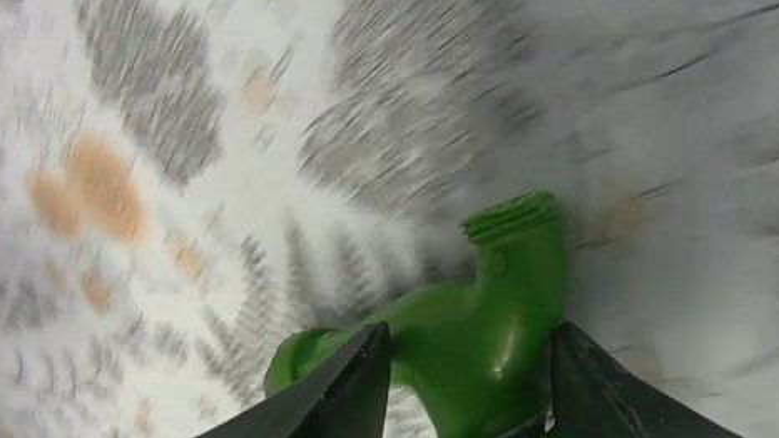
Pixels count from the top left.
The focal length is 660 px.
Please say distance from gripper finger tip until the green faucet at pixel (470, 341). 0.4 in
